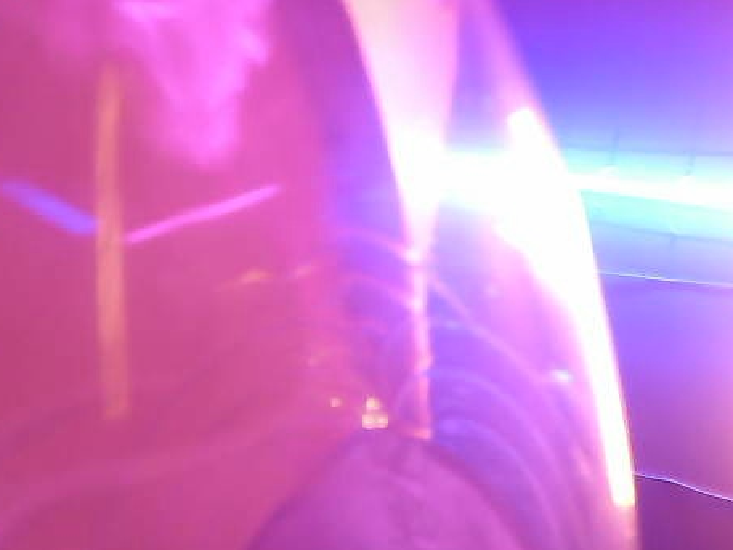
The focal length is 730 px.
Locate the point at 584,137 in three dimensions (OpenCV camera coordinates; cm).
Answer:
(50.7, -32.1, 166.6)

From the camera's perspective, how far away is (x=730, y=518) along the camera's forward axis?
59.31 inches

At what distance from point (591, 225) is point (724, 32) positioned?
50.8 cm

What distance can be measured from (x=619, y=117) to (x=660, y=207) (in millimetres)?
226

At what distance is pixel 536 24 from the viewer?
1.691 m

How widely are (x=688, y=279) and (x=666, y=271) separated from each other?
51 mm

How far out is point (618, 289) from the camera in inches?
64.83

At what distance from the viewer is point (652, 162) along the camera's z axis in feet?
5.331

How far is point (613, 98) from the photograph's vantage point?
164.3cm

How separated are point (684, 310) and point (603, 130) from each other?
45.0 cm

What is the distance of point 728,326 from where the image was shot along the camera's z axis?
62.08 inches

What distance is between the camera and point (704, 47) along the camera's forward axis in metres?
1.581

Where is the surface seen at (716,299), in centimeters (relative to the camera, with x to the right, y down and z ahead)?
(78.3, 5.4, 158.6)

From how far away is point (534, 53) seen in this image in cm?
169.3

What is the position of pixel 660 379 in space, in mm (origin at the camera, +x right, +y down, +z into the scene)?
(666, 237, 1615)

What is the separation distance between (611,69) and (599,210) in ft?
1.061

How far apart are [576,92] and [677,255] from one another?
443 mm

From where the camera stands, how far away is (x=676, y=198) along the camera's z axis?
5.287 feet
